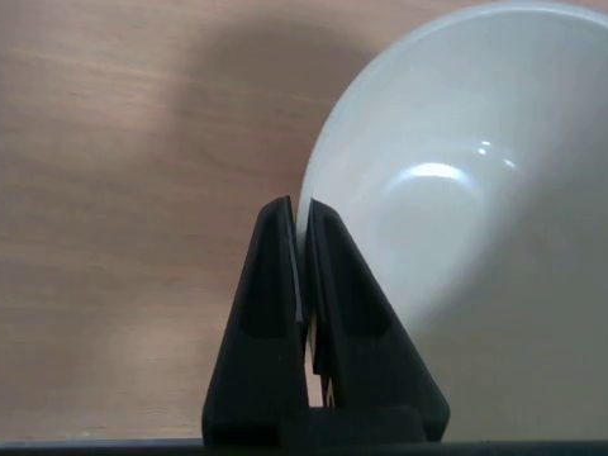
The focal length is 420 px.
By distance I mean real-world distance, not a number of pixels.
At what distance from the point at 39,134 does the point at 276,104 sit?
0.082 meters

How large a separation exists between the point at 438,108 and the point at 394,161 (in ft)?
0.075

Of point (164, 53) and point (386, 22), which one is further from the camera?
point (386, 22)

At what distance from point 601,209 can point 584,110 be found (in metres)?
0.037

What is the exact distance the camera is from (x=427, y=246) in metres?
0.166

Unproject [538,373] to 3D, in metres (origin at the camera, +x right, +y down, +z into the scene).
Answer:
(0.084, 0.052, 0.155)

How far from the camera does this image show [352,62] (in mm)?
177

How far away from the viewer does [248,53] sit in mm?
160

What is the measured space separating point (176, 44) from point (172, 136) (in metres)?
0.038

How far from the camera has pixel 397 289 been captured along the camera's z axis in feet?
0.542

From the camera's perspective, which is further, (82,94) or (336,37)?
(336,37)

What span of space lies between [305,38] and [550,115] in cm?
9.5

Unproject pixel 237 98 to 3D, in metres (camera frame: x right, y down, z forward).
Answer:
(-0.025, -0.048, 0.152)

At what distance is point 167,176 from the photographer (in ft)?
0.438

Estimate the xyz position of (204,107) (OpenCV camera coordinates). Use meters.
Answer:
(-0.036, -0.043, 0.146)

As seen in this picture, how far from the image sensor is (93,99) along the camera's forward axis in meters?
0.132

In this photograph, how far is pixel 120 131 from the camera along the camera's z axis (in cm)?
13.2

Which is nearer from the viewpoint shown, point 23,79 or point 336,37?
point 23,79

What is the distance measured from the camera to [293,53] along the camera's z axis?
0.550 ft

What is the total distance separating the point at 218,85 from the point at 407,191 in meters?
0.081

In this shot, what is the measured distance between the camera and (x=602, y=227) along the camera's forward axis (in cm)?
15.7
